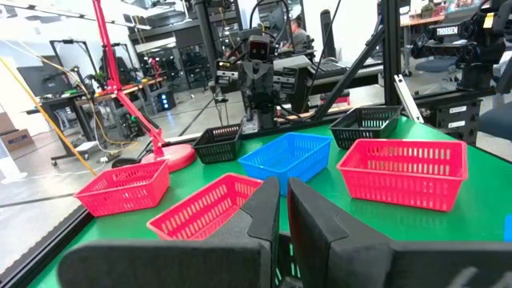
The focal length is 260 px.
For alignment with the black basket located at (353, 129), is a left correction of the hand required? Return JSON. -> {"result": false}
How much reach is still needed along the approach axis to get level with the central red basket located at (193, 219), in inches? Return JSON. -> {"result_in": 9}
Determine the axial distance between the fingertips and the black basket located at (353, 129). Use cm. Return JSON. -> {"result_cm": 40}
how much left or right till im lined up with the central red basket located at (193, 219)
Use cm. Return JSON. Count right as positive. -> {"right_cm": -11}
